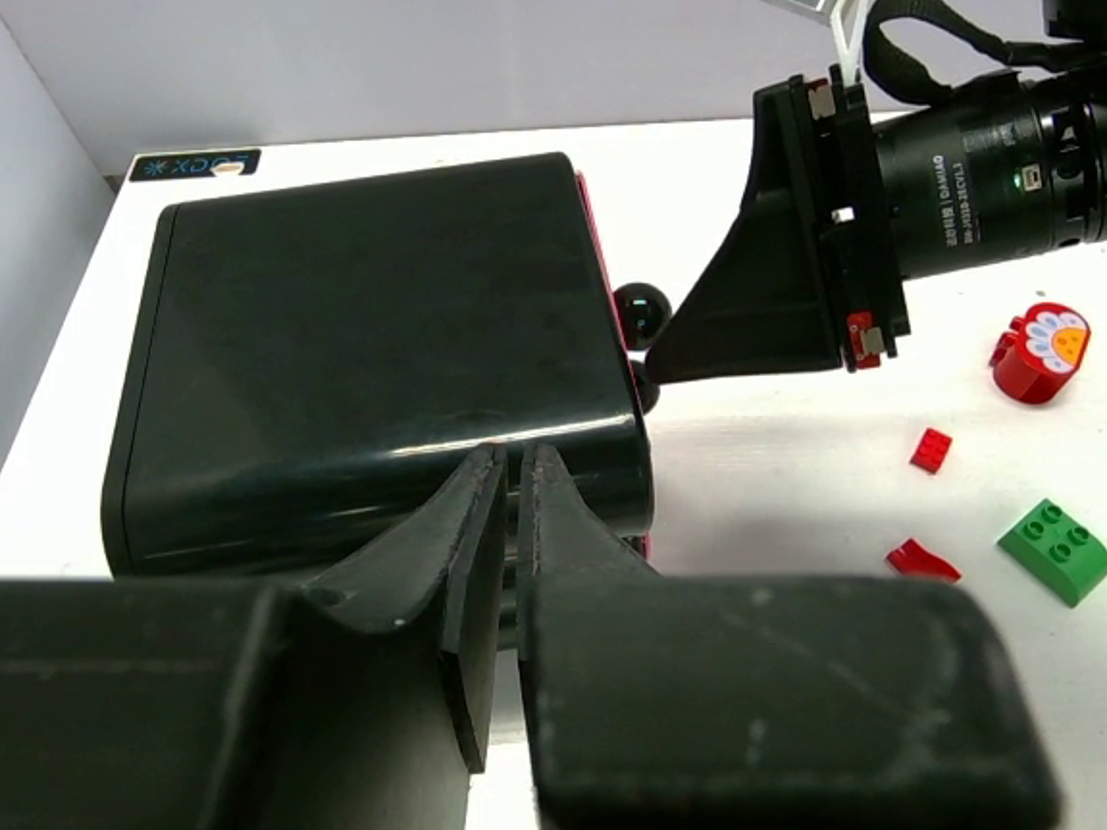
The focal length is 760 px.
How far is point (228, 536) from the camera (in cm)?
25.4
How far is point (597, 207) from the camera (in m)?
0.60
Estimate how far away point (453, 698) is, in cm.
7.7
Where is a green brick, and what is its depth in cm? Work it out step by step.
Location: (1055, 551)
Opposite edges: (1036, 577), (1080, 524)
Apparent span = √((1080 - 1036)² + (577 - 524)²) = 69 px
Physical span ≈ 3.8 cm
Distance from the camera = focal length × physical span / apparent span = 760 × 3.8 / 69 = 41.9 cm
